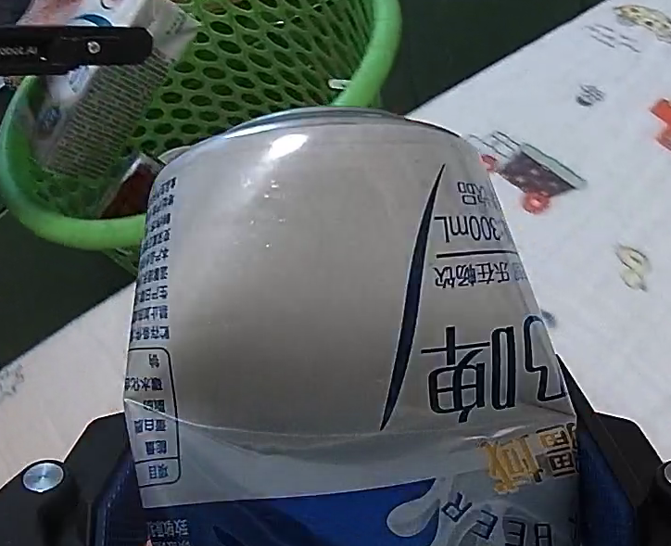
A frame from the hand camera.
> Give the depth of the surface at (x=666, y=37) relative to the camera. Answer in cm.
Roughly 26 cm from the viewpoint.
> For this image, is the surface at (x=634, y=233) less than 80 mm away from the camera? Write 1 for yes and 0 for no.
0
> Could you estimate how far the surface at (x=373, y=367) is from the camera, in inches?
Depth: 3 in.
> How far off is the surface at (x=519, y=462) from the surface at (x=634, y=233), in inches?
6 in or so.
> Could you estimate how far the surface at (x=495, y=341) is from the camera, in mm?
I'd estimate 83 mm.
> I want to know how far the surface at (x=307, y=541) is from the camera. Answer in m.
It's 0.07 m away.
